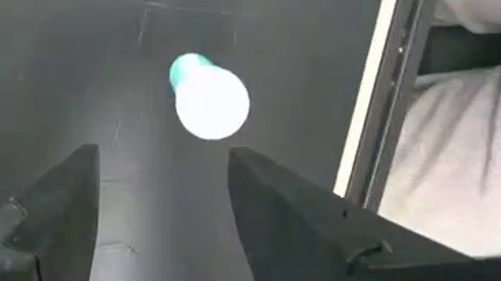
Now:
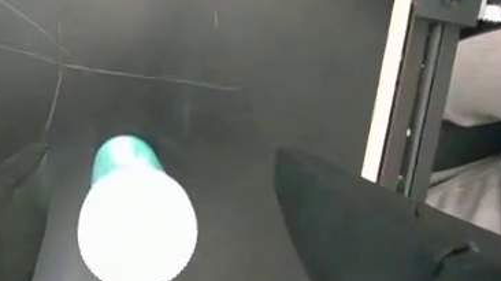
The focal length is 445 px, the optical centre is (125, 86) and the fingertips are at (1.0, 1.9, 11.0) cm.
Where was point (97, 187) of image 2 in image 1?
[180, 89]
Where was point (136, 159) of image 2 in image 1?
[202, 66]
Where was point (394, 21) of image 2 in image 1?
out of view
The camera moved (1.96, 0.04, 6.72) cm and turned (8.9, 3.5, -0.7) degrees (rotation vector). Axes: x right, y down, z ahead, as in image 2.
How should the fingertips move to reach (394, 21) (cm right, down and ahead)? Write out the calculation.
In image 1: out of view, so can't triangulate
Depth by eye ≈ 16.2 cm
Right of the camera = (x − centre x) × depth ÷ focal length = (394 − 125) × 16.2 ÷ 445 = 9.8 cm
Down from the camera = (y − centre y) × depth ÷ focal length = (21 − 86) × 16.2 ÷ 445 = -2.4 cm
Offset = (right, down, depth) − fingertips = (9.8, -2.4, 16.2) − (1.0, 1.9, 11.0) = (8.8, -4.3, 5.2) cm
Is that point where the fingertips would close? no
